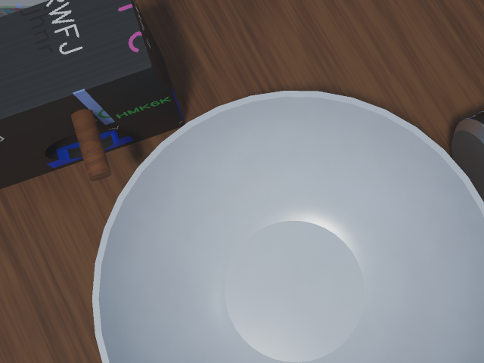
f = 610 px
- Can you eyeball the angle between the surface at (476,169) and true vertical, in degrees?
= 0
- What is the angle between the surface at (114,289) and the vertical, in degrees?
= 19
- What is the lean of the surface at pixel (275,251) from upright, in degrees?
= 90
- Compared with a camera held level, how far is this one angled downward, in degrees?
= 79
